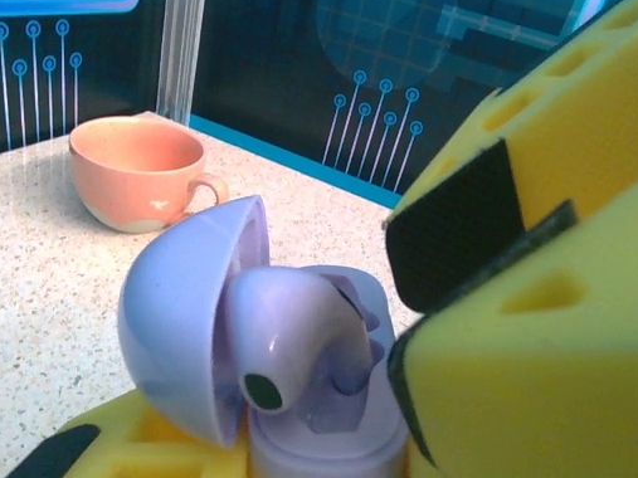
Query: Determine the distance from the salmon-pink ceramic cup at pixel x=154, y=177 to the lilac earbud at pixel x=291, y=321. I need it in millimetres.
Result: ~369 mm
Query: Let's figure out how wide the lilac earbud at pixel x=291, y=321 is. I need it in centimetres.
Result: ~1.4 cm
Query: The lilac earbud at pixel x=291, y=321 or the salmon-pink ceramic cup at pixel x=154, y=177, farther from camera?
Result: the salmon-pink ceramic cup
